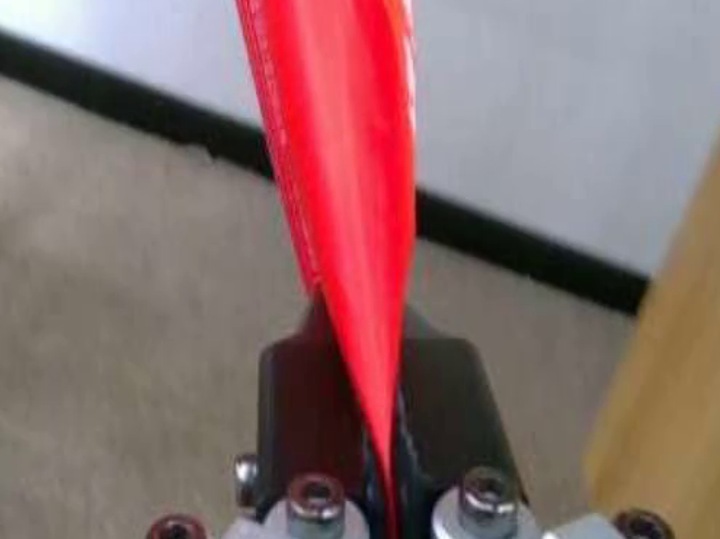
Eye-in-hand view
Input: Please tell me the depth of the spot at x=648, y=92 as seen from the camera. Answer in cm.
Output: Approx. 90.0 centimeters
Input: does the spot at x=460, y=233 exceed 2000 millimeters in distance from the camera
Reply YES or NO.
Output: NO
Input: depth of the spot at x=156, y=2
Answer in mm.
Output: Approx. 900 millimeters
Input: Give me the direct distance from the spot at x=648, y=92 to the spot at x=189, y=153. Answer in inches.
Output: Approx. 22.6 inches
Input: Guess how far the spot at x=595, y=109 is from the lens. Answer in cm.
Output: Approx. 91.1 centimeters
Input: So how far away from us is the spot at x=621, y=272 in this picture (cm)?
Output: Approx. 97.5 centimeters
